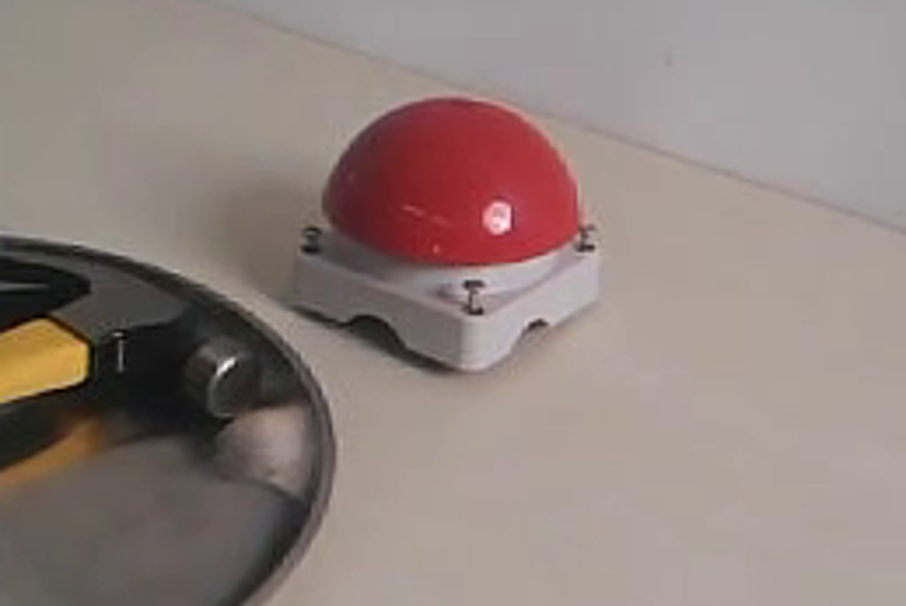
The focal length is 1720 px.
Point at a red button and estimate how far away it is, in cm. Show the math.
Location: (456, 183)
Edges: (330, 182), (571, 182)
Apparent span = 571 - 330 = 241 px
True span: about 8.5 cm
Distance = focal length * true span / apparent span = 1720 * 8.5 / 241 = 60.7 cm
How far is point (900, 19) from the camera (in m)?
0.68
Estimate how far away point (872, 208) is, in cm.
72.9
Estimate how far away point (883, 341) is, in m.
0.64
